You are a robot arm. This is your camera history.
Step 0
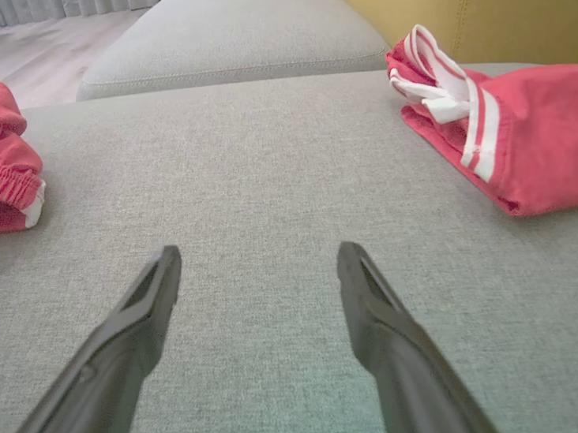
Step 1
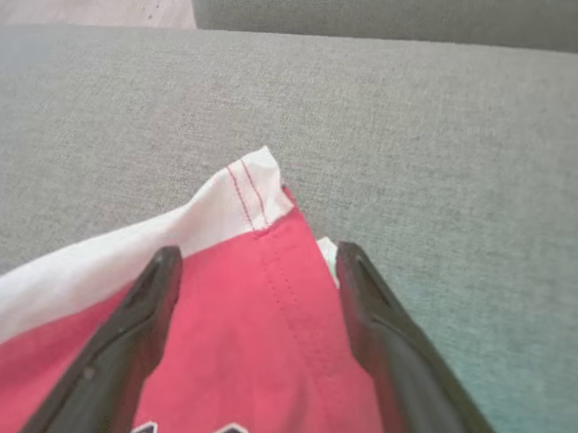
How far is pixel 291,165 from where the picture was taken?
That's 16.9 centimetres.

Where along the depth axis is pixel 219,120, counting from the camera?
Close to 19.0 centimetres.

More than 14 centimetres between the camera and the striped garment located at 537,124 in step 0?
Yes.

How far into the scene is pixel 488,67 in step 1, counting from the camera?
18.3 centimetres from the camera.

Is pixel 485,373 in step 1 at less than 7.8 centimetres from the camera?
No.

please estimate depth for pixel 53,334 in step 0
Roughly 16.9 centimetres from the viewpoint.

